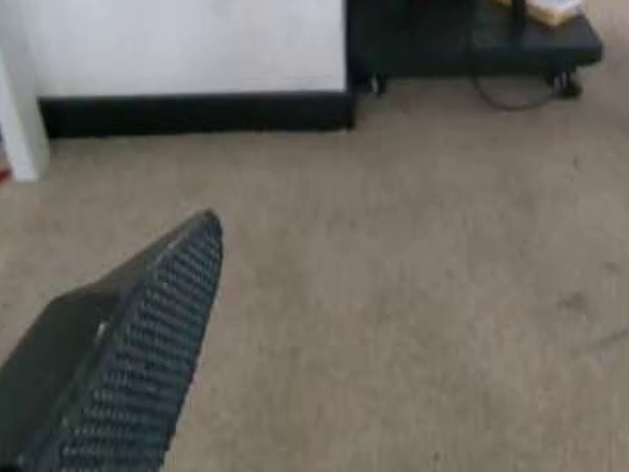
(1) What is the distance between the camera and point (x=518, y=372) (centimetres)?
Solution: About 64.0 cm.
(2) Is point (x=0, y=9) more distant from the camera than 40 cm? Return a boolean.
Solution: True
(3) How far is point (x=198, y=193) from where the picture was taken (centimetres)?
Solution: About 89.0 cm.
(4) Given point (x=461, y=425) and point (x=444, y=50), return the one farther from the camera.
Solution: Point (x=444, y=50).
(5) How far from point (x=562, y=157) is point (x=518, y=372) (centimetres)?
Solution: About 35.3 cm.
